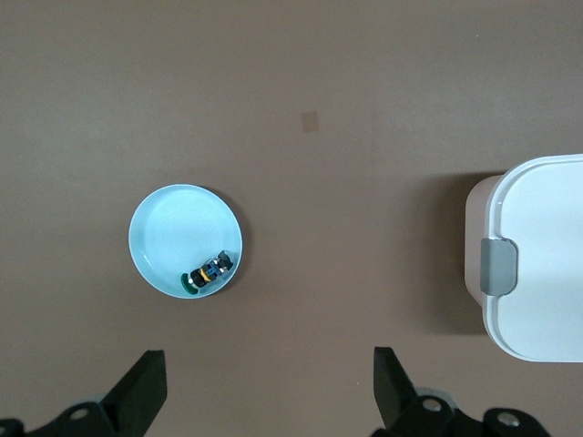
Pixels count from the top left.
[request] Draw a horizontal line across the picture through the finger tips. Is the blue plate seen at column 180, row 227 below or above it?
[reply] above
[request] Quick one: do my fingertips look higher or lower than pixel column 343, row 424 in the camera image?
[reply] higher
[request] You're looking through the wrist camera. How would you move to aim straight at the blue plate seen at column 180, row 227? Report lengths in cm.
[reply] left 17.4 / up 1.9
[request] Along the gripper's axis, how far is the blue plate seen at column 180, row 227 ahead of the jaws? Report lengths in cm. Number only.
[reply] 40.8
